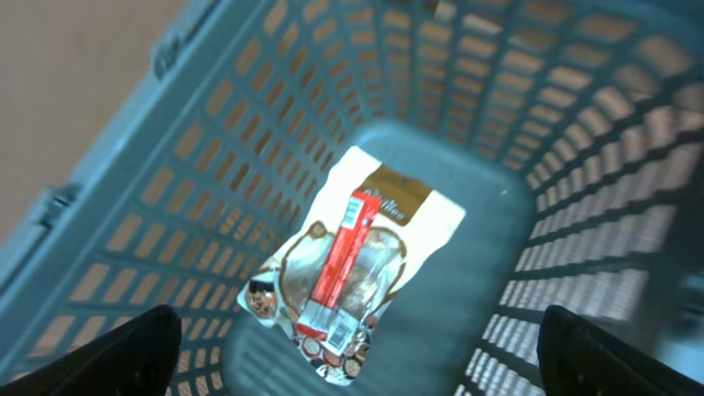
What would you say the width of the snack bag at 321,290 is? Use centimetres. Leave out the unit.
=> 12.8
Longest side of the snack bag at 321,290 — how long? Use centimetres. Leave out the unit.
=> 21.4
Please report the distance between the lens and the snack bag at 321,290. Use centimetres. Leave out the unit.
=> 36.1
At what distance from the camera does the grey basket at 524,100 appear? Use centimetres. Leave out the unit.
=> 28.9
